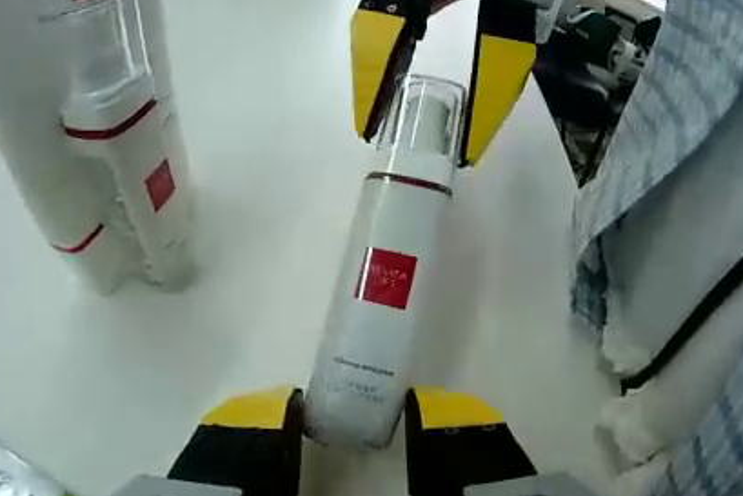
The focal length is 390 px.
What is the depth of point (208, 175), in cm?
21.9
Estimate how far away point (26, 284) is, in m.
0.146
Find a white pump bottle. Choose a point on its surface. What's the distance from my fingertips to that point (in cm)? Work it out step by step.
Where the fingertips would meet: at (338, 361), depth ≈ 12.4 cm
White pump bottle: at (387, 280), depth ≈ 10.2 cm
Ahead = object depth - fingertip depth = 10.2 - 12.4 = -2.2 cm
Right of the fingertips ≈ 1.4 cm
Down from the fingertips ≈ -3.2 cm
Total distance = √(ahead² + right² + down²) = √((-2.2)² + 1.4² + (-3.2)²) = 4.1 cm
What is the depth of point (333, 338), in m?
0.100
